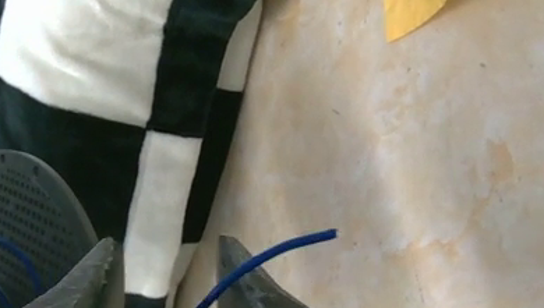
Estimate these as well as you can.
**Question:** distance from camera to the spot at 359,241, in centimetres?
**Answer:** 37.7 cm

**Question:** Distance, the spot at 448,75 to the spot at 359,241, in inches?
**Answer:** 4.5 in

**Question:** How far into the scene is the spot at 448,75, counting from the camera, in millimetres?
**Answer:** 323 mm

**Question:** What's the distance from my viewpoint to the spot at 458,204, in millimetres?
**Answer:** 316 mm

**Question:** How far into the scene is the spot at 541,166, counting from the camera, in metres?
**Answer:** 0.278 m

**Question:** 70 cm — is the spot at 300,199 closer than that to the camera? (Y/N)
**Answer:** Y

